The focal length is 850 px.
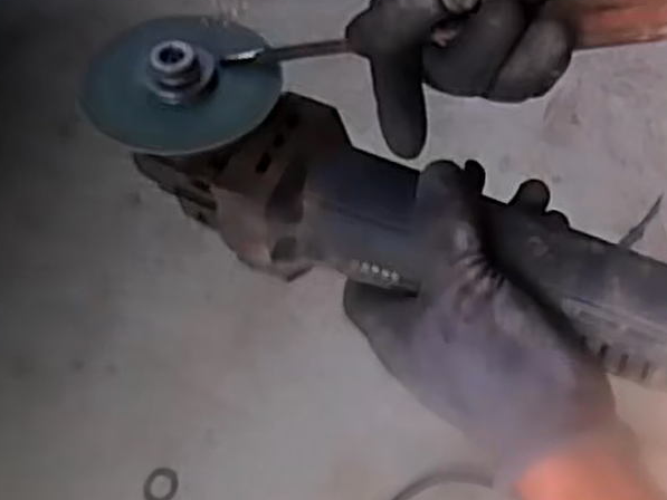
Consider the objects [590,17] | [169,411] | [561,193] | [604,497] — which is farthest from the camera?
[169,411]

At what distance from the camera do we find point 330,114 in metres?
0.403

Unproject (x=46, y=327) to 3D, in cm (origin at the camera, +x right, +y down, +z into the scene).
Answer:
(-23.6, 7.1, 81.4)

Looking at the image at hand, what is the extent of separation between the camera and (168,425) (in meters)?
0.720

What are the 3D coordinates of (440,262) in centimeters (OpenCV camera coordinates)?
(4.3, 0.5, 33.7)

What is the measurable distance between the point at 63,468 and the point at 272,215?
0.443 metres

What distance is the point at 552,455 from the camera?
313 millimetres

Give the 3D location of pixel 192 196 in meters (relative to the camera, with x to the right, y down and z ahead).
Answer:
(-0.058, -0.022, 0.406)

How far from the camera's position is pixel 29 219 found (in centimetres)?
89.9

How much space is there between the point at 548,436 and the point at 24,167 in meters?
0.730

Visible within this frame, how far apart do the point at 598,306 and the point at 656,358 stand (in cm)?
3.3

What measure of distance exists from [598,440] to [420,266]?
0.353 ft

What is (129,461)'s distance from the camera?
0.720 metres

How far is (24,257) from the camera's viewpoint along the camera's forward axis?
880 mm

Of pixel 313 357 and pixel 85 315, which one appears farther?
pixel 85 315

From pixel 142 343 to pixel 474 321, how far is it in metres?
0.481

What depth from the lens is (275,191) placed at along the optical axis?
0.380 metres

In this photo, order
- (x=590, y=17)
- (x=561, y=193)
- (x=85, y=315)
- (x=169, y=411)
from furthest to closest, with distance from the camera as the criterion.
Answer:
1. (x=85, y=315)
2. (x=169, y=411)
3. (x=561, y=193)
4. (x=590, y=17)

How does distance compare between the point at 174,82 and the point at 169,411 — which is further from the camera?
the point at 169,411

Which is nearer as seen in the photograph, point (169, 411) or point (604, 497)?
point (604, 497)

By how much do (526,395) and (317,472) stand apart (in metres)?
0.369

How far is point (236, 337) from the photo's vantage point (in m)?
0.723

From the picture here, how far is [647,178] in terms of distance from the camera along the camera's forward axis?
638 mm
